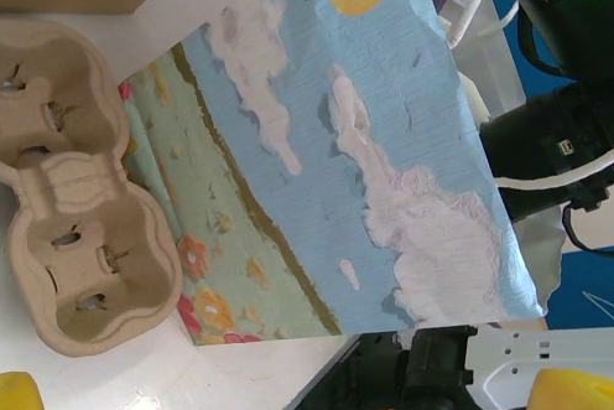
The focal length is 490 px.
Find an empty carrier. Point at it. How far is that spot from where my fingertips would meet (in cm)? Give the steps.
Where the fingertips would meet: pixel (284, 396), depth ≈ 9.4 cm
Empty carrier: pixel (52, 183), depth ≈ 29.3 cm
Forward = object depth - fingertip depth = 29.3 - 9.4 = 19.9 cm
Right of the fingertips ≈ -13.7 cm
Down from the fingertips ≈ -5.4 cm
Distance = √(forward² + right² + down²) = √(19.9² + (-13.7)² + (-5.4)²) = 24.8 cm
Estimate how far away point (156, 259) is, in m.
0.34
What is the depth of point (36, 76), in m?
0.33
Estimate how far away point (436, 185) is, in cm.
22.7
